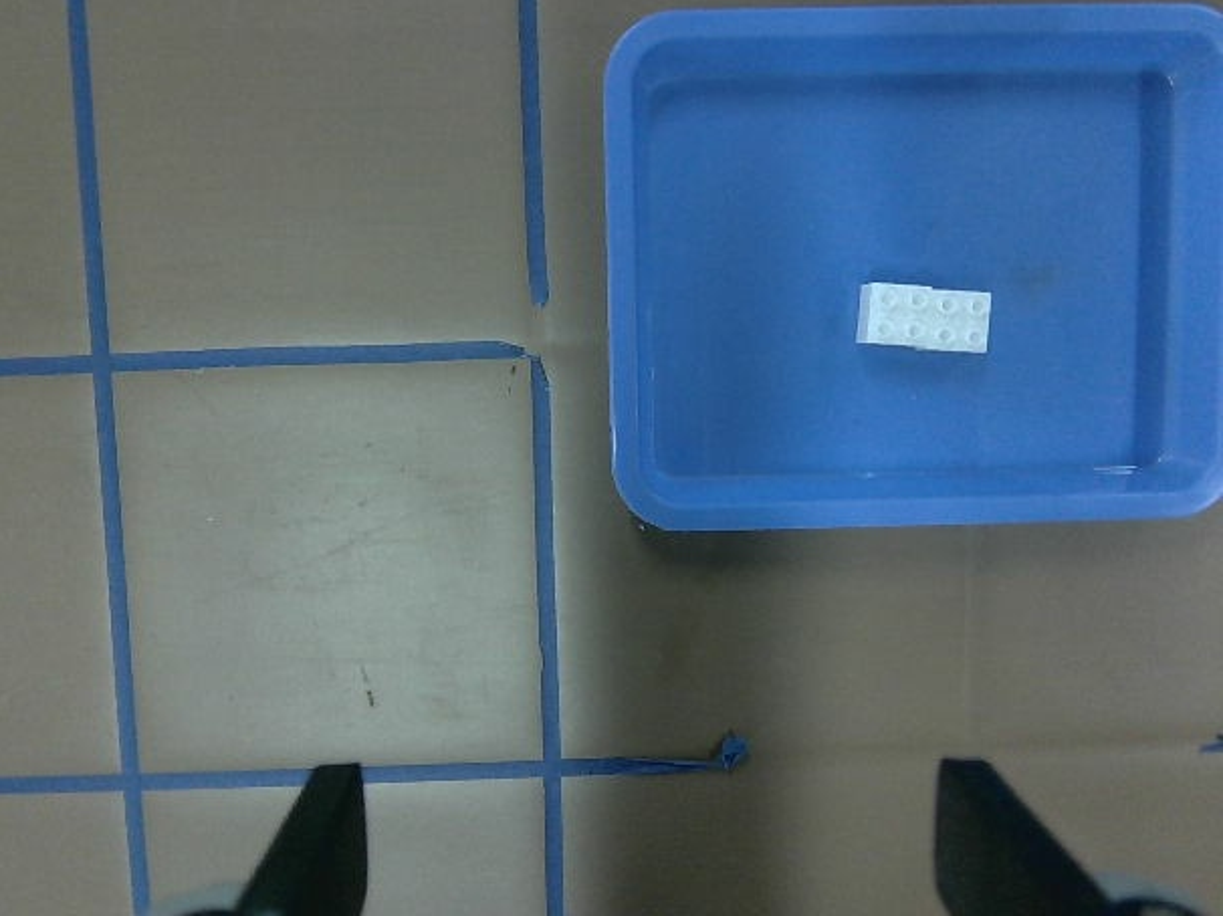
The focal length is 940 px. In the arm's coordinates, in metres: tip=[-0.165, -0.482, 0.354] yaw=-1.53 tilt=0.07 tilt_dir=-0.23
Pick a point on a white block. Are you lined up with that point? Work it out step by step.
White block: pixel (907, 315)
Where the gripper would land: (598, 509)
Error right in the image ≈ 0.164 m
Error up in the image ≈ 0.102 m
Image right, in the arm's axes = (cos(yaw), sin(yaw)) = (cos(-1.53), sin(-1.53)) = (0.041, -0.999)
Image up, in the arm's axes = (-sin(yaw), cos(yaw)) = (0.999, 0.041)
Move = error right · image right + error up · image up = 0.164 · (0.041, -0.999) + 0.102 · (0.999, 0.041) = (0.109, -0.160) m
Goal = tip + move = (-0.165, -0.482) + (0.109, -0.160) = (-0.056, -0.642) m
Distance to move = √(0.109² + (-0.160)²) = 0.194 m
Lined up (within 0.02 m)? 0.194 ≥ 0.02, so no
